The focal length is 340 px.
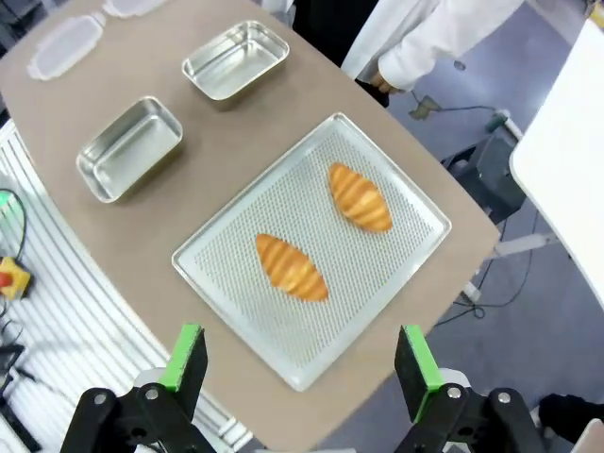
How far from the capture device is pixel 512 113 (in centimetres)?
175.8

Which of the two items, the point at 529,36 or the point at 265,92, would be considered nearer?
the point at 265,92

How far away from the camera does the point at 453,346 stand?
1453mm

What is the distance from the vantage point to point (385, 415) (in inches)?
53.85

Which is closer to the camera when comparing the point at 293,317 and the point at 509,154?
the point at 293,317

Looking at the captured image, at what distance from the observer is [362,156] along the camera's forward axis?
0.61 meters

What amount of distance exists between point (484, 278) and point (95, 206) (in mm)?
1638

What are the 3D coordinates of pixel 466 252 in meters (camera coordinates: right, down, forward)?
(0.313, 0.037, 0.604)

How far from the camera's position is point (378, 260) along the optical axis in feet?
1.90

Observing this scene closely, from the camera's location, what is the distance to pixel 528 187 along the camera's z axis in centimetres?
65.3

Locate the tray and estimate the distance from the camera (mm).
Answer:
[377,274], 575 mm

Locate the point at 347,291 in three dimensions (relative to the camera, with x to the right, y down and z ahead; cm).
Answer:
(7.5, 9.7, 56.4)

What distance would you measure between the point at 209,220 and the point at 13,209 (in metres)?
0.58

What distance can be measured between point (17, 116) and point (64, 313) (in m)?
0.47

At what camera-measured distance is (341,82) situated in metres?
0.64

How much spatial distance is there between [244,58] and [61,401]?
0.87 m

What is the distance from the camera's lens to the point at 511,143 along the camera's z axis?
167.4cm

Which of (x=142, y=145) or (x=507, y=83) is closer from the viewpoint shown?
(x=142, y=145)
